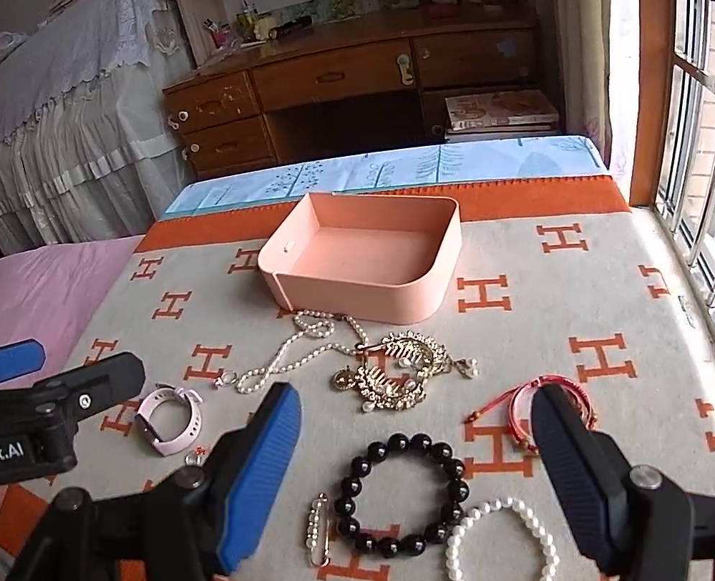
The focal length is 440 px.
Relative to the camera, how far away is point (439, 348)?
0.34m

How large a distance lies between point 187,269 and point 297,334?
21.3 centimetres

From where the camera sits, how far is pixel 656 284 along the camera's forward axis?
0.32 m

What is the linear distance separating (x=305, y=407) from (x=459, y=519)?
0.15 meters

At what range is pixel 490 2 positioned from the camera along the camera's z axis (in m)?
1.08

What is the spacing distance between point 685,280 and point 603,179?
47.2 cm

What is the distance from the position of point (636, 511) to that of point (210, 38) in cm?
180.3

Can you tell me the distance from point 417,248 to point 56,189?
66.56 inches

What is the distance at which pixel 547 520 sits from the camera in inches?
8.66

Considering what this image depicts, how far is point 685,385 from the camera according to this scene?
9.70 inches

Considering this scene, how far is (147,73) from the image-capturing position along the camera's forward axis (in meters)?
1.28

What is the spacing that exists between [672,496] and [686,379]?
0.26m

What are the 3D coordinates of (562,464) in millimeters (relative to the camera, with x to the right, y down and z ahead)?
(46, 41, 86)

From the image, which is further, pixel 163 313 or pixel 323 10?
pixel 323 10

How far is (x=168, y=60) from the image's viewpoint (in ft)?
4.39

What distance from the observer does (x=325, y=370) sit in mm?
353

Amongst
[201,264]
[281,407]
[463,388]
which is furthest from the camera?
[201,264]

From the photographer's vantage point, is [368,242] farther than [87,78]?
No

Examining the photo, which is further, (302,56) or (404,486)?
(302,56)

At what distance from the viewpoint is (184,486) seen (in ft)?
0.26

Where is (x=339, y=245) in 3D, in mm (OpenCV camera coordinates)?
(-19, -48, 468)

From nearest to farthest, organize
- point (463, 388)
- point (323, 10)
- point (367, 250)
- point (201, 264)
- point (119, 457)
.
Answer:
point (463, 388), point (119, 457), point (367, 250), point (201, 264), point (323, 10)

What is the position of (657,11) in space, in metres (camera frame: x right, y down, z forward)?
(0.573, -0.556, 0.579)
